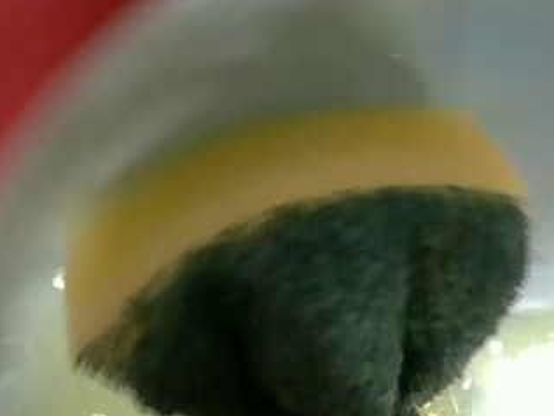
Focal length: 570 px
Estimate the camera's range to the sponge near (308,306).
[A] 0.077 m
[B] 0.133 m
[A]
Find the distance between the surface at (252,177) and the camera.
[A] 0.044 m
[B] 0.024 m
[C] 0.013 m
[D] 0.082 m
[D]
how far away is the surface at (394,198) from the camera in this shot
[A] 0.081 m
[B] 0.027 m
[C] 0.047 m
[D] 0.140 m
[A]
